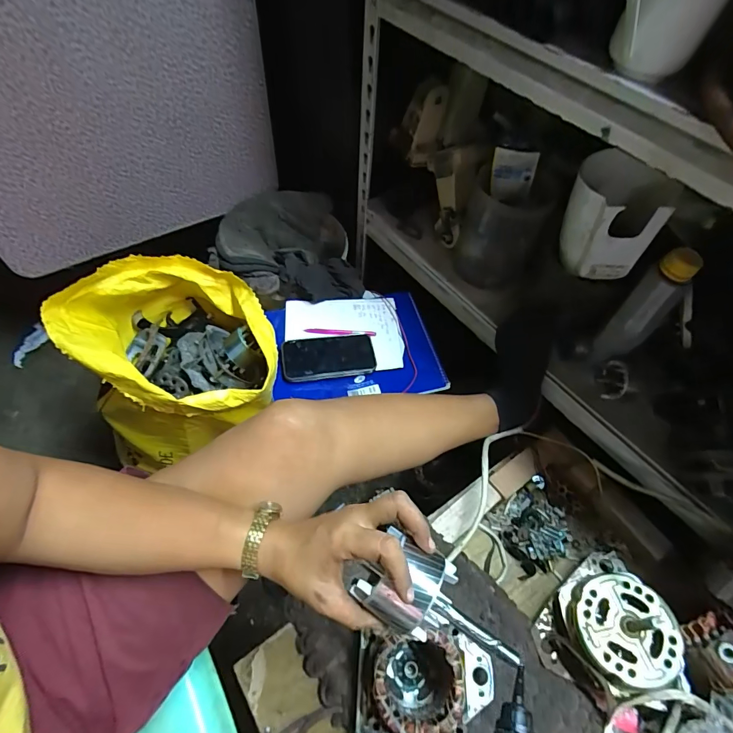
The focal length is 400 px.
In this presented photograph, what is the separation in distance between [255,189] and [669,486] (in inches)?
37.89

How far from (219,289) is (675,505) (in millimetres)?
761

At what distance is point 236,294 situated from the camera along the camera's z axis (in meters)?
0.669

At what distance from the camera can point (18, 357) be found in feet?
3.507

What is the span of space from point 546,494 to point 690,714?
28.1 cm

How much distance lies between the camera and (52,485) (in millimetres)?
322

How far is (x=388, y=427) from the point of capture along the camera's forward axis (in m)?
0.463

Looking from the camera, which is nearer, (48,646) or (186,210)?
(48,646)

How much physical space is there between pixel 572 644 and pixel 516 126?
863 millimetres

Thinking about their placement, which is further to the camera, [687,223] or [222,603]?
[687,223]

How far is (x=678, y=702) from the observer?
18.21 inches

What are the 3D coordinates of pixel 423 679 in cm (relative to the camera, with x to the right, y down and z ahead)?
(7.1, 38.8, 49.8)

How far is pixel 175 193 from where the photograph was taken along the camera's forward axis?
0.840 meters

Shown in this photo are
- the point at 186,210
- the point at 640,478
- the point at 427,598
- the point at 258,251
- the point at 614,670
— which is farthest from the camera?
the point at 186,210

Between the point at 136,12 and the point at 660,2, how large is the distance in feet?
2.156

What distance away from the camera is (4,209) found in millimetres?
683

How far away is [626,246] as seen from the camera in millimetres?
542

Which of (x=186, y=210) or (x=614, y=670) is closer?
(x=614, y=670)

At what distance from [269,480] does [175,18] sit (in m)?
0.693

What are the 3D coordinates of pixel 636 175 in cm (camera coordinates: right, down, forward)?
(37.7, -26.6, 56.0)

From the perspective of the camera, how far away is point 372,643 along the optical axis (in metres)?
0.462

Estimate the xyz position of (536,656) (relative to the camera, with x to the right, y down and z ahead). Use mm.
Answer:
(214, 366, 506)

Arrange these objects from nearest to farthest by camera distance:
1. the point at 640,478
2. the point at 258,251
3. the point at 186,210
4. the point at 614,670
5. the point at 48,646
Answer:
1. the point at 48,646
2. the point at 614,670
3. the point at 640,478
4. the point at 258,251
5. the point at 186,210
